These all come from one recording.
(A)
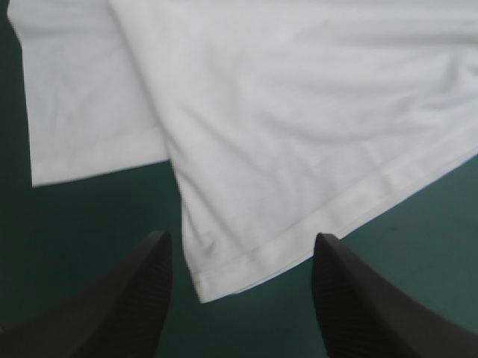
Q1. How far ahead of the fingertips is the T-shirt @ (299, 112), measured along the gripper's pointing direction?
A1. 6.5 inches.

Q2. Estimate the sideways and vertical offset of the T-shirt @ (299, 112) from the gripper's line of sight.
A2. 1.7 inches to the right and 0.4 inches up.

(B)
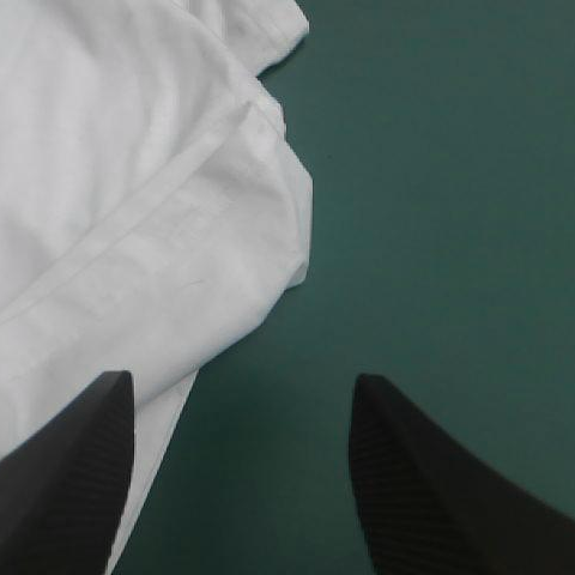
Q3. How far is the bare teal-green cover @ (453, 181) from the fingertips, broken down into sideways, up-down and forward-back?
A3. 4.1 inches to the right, 0.2 inches up and 7.4 inches forward.

